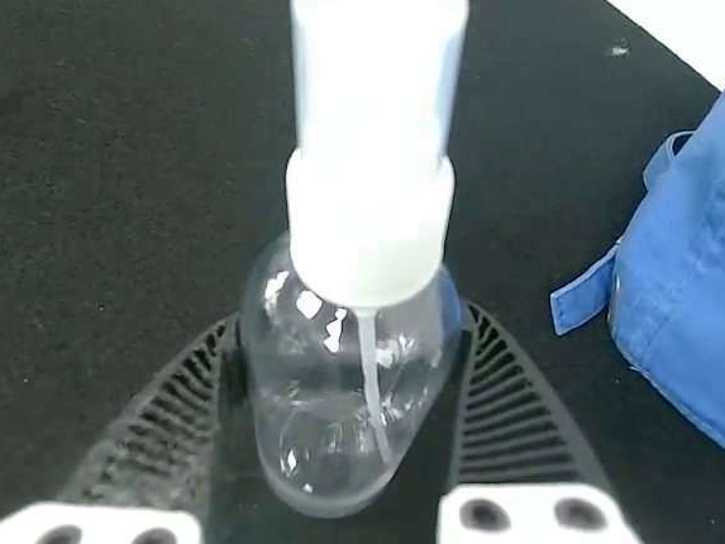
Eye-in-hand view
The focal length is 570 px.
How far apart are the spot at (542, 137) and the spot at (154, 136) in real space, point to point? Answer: 19.5 centimetres
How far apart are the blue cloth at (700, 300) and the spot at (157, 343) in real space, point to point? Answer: 18.6 centimetres
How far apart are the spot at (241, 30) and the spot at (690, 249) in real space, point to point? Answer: 25.3 centimetres
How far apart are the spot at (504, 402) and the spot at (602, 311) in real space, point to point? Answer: 15.6 centimetres
